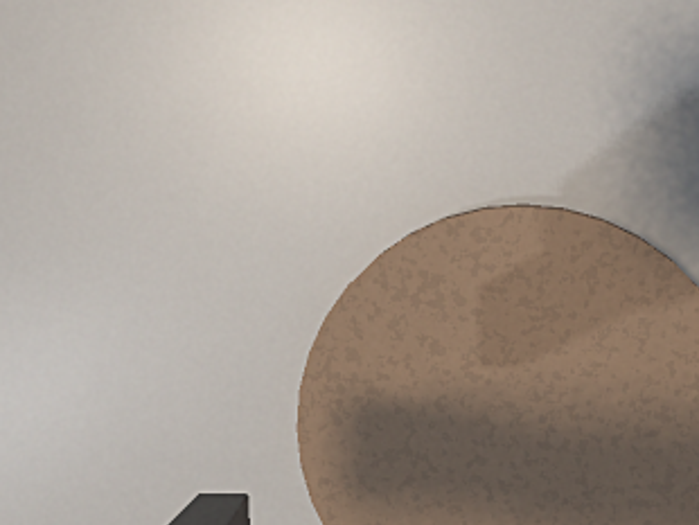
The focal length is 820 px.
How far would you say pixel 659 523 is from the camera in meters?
0.152

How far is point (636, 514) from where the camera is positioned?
0.502 feet

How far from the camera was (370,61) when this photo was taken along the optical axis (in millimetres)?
152

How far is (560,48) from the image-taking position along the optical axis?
143 millimetres

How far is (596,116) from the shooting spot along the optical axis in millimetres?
144

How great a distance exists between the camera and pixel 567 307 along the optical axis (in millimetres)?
148

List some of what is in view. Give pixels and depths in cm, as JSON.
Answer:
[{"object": "coaster", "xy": [524, 426], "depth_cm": 15.5}]

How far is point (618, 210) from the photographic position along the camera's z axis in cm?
14.6

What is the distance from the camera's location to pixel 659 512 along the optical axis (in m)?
0.152
